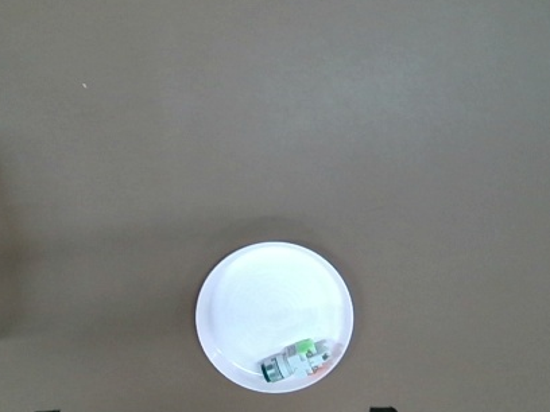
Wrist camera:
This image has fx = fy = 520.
> Report the depth value at the spot at pixel (394, 298).
62.7 cm.
> Give me the range from the camera to the spot at pixel (514, 45).
59.8 cm.
> If I'm looking through this camera, how far away is the spot at pixel (539, 156)?
61.2 cm.
